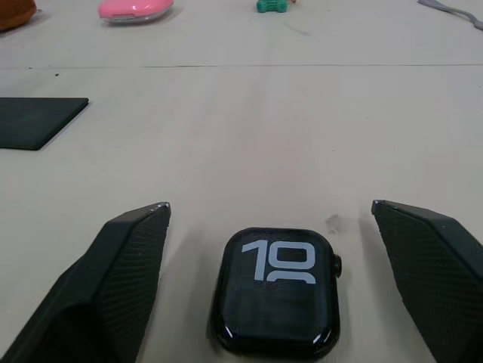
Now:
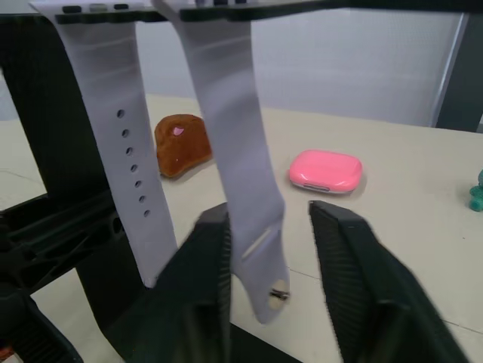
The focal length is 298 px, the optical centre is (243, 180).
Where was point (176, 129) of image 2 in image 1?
out of view
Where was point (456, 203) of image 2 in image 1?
[248, 10]
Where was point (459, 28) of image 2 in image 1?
out of view
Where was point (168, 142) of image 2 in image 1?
out of view
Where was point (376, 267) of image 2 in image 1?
on the gripper
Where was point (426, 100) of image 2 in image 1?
out of view
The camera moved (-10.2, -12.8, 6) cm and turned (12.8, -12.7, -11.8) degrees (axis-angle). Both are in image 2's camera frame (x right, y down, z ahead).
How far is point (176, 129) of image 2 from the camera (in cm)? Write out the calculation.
In image 1: out of view, so can't triangulate
Estimated depth ≈ 38.5 cm
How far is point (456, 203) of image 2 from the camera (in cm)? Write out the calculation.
In image 1: (248, 10)
Lens distortion: small
Without the rotation = (248, 10) rotated by (-12.8, 12.7, 11.8) degrees = (338, 95)
Shift in x = 338 - 456 = -118 px
Pixels from centre = 338 - 243 = 95 px
Depth = (focal length · move right - pixels from centre · move ahead) / shift = (298 · (-10.2) - 95 · 6) / (-118) = (-3039.6 - 570) / (-118) = -3609.6 / (-118) = 30.6 cm
